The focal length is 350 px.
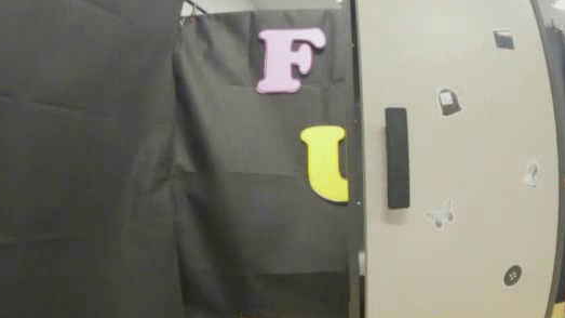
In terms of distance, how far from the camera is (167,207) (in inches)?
44.22

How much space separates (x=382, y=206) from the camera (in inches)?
17.53

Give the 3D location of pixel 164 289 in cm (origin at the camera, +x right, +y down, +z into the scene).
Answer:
(-40.0, 48.2, 102.0)

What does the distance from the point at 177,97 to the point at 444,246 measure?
1108mm

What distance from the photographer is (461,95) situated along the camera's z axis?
45.7 centimetres

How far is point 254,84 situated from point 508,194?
1.043 meters

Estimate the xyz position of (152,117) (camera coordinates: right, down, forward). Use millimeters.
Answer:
(-461, -162, 1149)

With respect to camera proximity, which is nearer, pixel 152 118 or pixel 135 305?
pixel 135 305

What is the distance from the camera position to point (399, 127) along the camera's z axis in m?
0.437

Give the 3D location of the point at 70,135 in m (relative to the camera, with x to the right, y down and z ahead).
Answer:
(-0.593, -0.067, 0.828)

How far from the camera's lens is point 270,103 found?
1.262 m

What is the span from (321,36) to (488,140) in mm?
1054

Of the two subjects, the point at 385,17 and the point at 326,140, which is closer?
the point at 385,17

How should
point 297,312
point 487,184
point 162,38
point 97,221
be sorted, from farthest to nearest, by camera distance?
point 162,38 > point 297,312 > point 97,221 > point 487,184

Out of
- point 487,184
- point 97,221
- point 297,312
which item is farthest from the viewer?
point 297,312

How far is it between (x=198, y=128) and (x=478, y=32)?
3.169ft

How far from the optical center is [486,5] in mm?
468

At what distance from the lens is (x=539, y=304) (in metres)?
0.428

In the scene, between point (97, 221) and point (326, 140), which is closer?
point (97, 221)

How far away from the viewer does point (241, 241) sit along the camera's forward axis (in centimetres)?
109.2

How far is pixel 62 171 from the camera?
0.786 m

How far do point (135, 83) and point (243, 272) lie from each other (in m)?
0.802

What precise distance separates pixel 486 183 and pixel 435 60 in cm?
22.7
